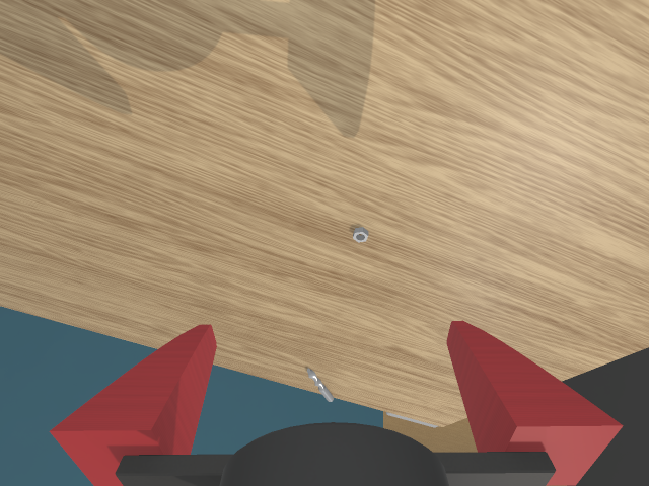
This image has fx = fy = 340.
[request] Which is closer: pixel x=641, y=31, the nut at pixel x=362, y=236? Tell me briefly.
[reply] Closer: pixel x=641, y=31
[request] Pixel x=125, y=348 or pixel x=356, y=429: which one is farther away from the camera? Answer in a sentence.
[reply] It's pixel x=125, y=348.
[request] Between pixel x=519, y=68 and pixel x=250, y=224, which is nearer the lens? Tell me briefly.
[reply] pixel x=519, y=68
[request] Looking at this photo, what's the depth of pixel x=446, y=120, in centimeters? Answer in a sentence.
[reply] I'd estimate 17.6 centimetres.
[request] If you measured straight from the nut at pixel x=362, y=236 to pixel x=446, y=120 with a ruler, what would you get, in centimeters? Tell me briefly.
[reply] About 9.5 centimetres.
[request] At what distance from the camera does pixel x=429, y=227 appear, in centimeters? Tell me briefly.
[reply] Around 22.9 centimetres.
